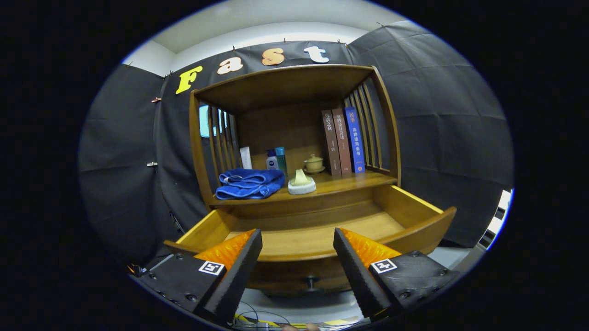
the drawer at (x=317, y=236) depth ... 34.2 centimeters
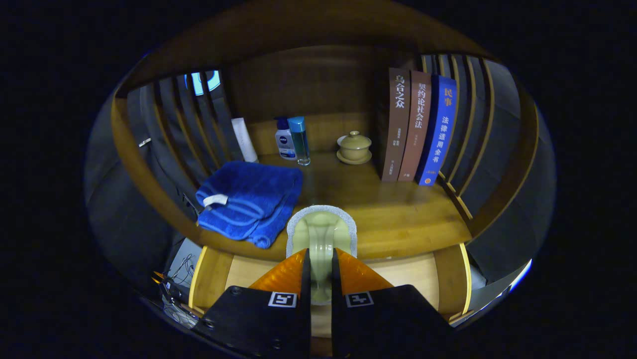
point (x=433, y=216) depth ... 24.3 centimeters
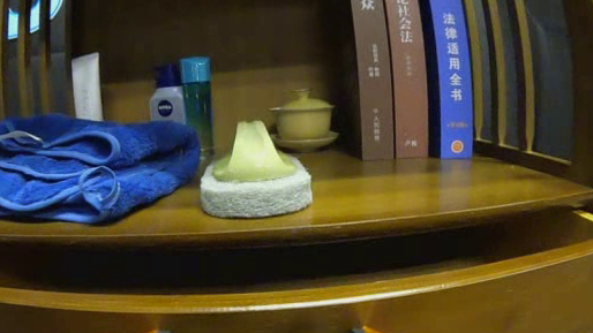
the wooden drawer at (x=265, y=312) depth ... 13.1 centimeters
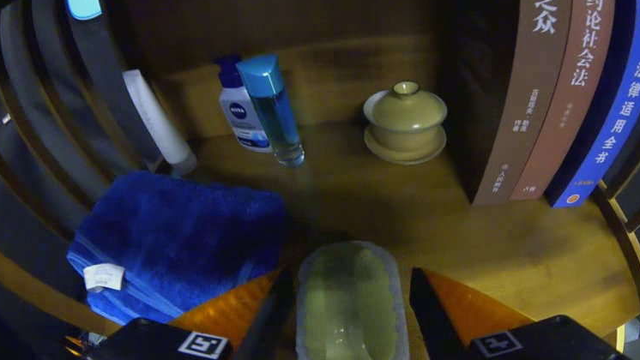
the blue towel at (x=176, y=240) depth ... 18.9 centimeters
